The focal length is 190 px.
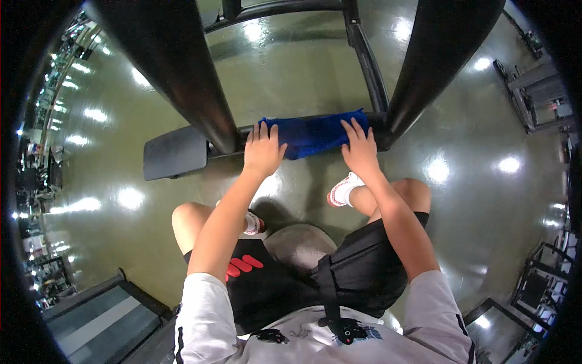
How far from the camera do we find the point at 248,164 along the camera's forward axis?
0.360m

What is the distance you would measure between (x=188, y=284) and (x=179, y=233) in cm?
18.9

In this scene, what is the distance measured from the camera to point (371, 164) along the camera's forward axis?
37.7cm

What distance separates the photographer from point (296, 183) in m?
0.789

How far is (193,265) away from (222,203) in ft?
0.376

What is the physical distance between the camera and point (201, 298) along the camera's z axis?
191 mm

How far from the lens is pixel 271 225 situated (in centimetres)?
80.0

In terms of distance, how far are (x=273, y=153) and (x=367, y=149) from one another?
20.8cm

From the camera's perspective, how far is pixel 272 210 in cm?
79.6

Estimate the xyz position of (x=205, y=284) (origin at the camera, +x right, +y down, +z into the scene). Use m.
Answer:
(-0.130, 0.128, 0.212)

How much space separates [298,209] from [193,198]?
516mm

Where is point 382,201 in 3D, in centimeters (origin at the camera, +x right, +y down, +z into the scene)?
(16.4, 2.0, 33.8)

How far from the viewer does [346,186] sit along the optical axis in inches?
26.08

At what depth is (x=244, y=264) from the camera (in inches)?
14.15

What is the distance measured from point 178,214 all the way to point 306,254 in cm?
32.3

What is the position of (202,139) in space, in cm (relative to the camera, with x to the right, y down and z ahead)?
(-25.8, -13.8, 43.6)

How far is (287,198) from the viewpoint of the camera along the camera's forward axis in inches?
31.18
